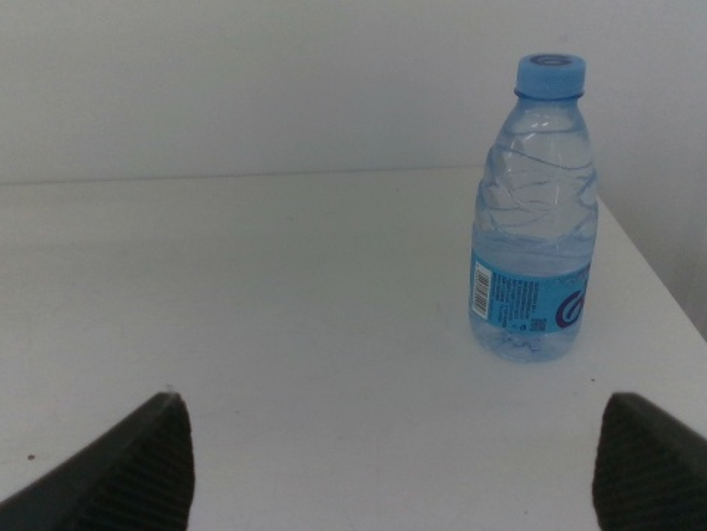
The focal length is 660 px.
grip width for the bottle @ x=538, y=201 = 6.3 cm
